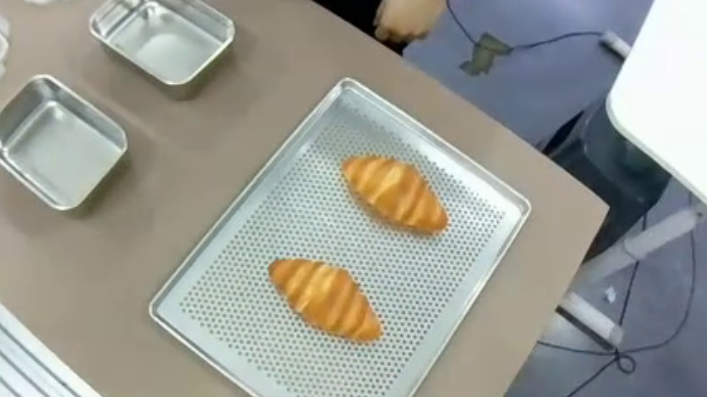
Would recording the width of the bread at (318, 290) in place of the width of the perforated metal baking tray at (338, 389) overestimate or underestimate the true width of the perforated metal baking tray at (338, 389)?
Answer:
underestimate
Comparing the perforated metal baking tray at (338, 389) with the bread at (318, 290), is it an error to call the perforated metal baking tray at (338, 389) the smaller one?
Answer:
yes
